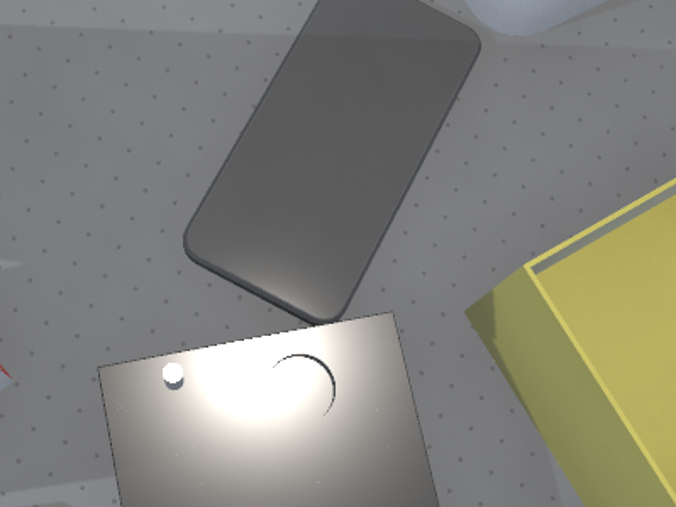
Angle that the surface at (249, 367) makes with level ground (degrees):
0
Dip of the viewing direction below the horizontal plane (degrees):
71
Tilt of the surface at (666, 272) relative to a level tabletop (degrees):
0
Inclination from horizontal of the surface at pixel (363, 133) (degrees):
0
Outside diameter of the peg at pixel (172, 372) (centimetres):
0.6
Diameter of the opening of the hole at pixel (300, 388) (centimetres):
2.3
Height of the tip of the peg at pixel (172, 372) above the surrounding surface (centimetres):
1.7
